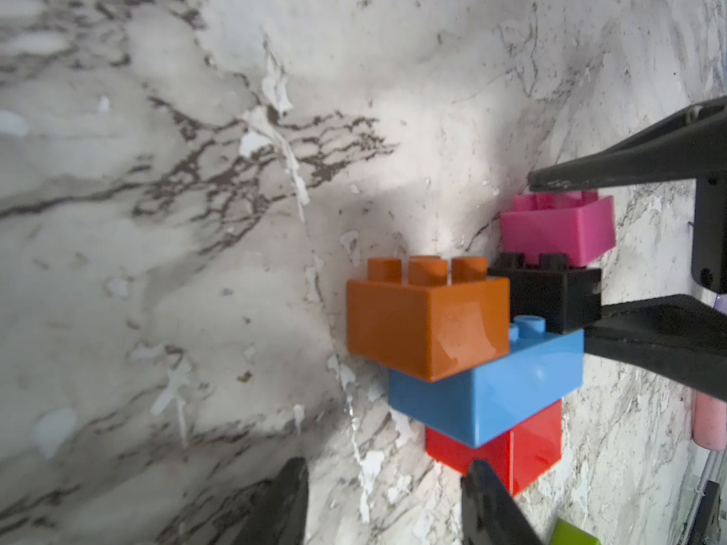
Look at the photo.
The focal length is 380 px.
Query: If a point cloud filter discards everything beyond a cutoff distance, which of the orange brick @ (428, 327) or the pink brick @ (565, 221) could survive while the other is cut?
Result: The orange brick
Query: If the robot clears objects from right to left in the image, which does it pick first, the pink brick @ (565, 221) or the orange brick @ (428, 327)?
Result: The pink brick
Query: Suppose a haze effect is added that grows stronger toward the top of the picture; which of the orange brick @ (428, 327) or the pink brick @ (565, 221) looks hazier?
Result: The pink brick
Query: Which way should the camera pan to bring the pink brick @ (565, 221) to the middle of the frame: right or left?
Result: Right
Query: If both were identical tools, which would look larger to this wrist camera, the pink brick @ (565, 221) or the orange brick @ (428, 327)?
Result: The orange brick
